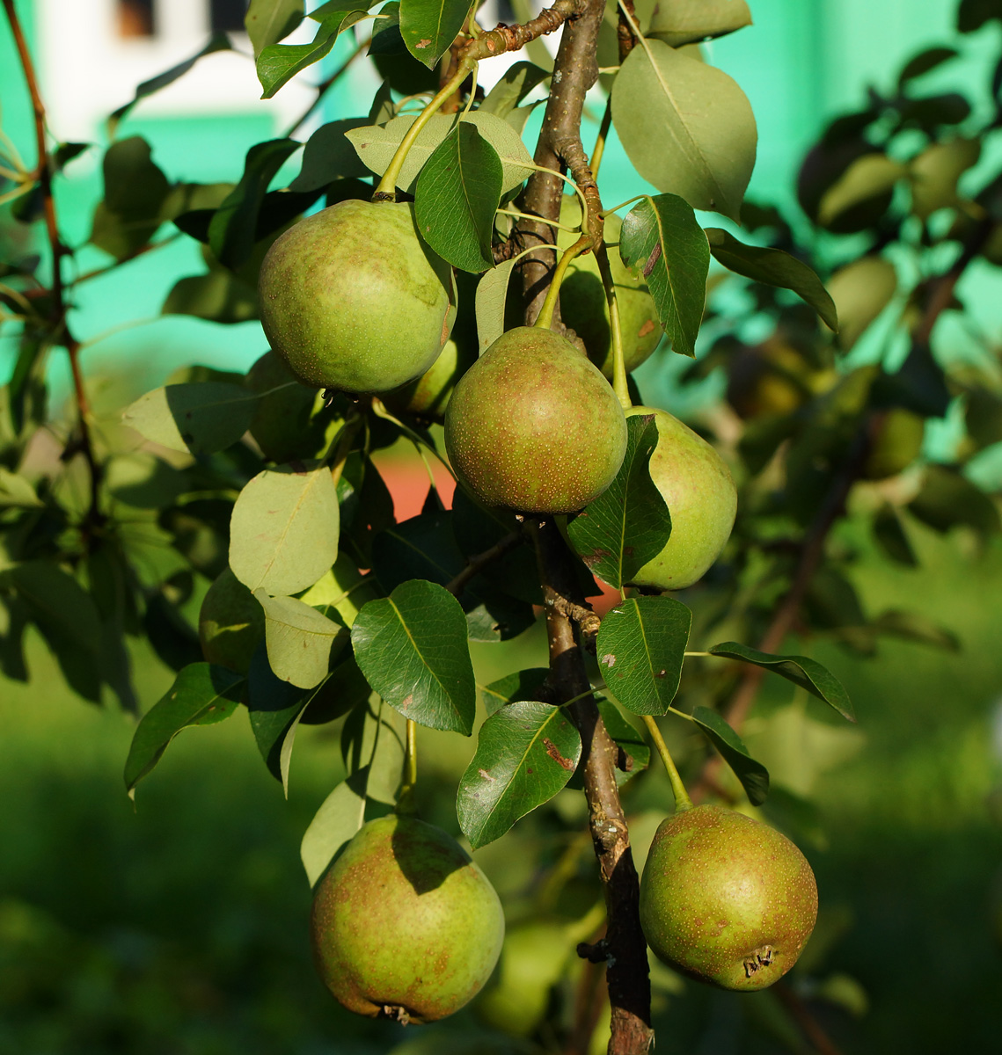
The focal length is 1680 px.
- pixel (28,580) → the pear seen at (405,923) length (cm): 26
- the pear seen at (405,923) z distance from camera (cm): 56
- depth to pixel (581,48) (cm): 57
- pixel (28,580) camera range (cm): 72
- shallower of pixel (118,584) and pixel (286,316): pixel (286,316)
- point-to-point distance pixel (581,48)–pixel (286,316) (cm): 14
